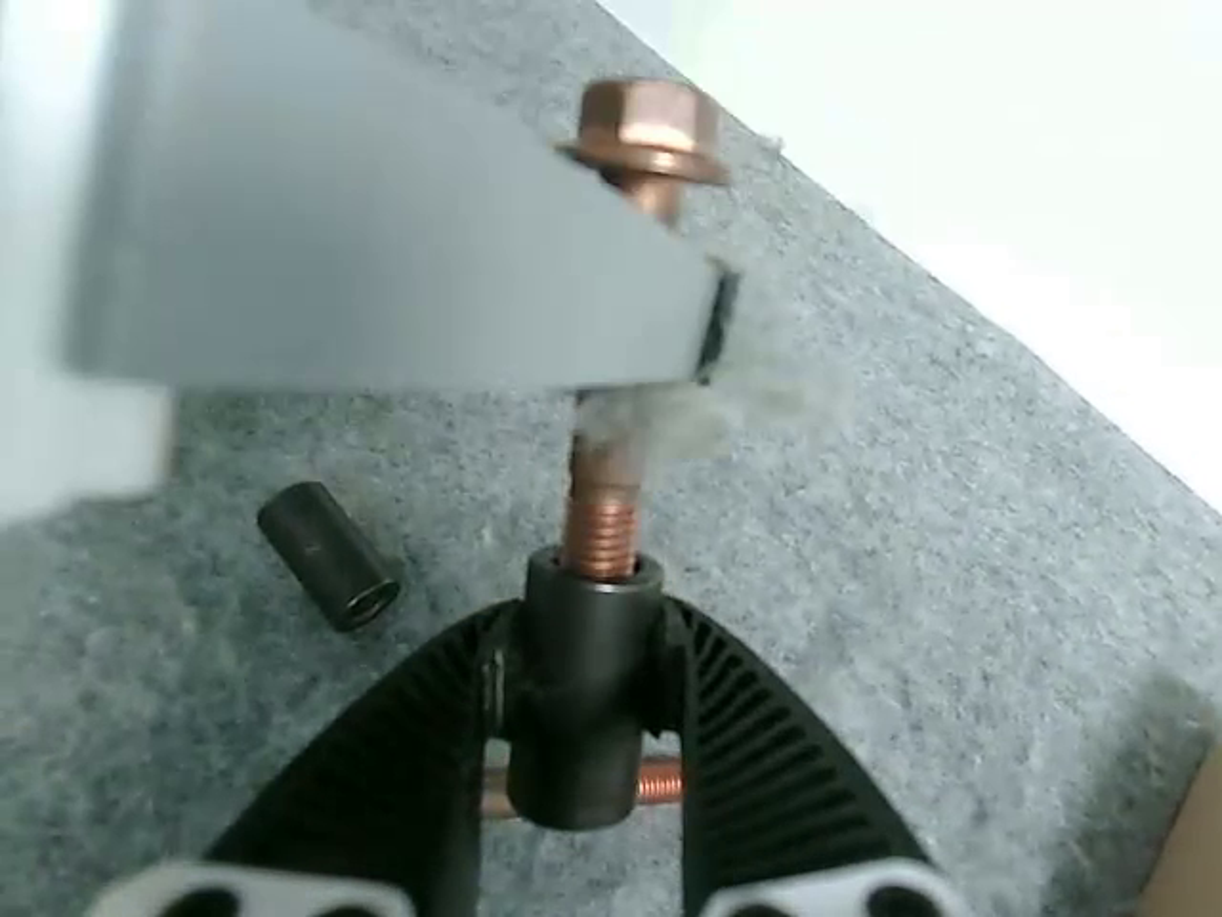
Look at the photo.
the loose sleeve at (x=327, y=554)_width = 1.8 cm
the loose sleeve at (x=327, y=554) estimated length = 3.8 cm
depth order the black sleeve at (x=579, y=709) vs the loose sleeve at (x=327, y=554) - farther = The loose sleeve
